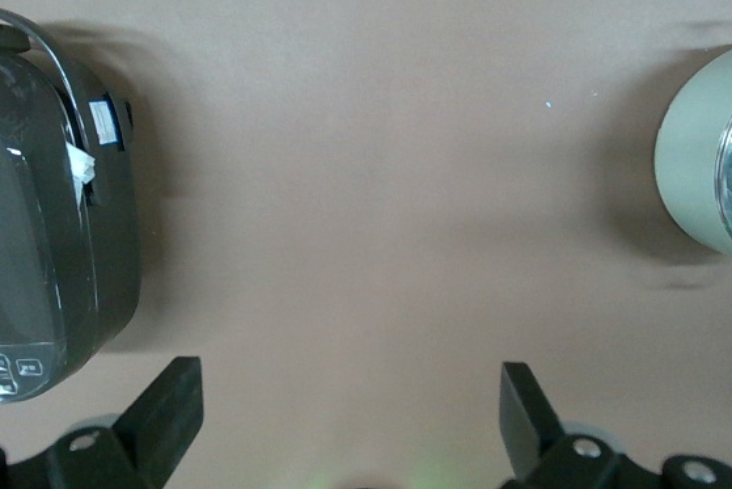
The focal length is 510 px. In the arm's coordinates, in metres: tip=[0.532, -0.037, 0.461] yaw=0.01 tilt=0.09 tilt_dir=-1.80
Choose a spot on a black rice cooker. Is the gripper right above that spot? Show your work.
Black rice cooker: pixel (41, 218)
Going straight down, the gripper lands at: (383, 182)
Offset right in the image ≈ -0.295 m
Offset up in the image ≈ 0.002 m
Image right, in the arm's axes = (cos(yaw), sin(yaw)) = (cos(0.01), sin(0.01)) = (1.000, 0.010)
Image up, in the arm's axes = (-sin(yaw), cos(yaw)) = (-0.010, 1.000)
Move = offset right × image right + offset up × image up = -0.295 × (1.000, 0.010) + 0.002 × (-0.010, 1.000) = (-0.295, -0.001) m
Goal = tip + move = (0.532, -0.037) + (-0.295, -0.001) = (0.237, -0.038) m
Length of the move = √((-0.295)² + (-0.001)²) = 0.295 m
Lined up (within 0.02 m)? 0.295 ≥ 0.02, so no
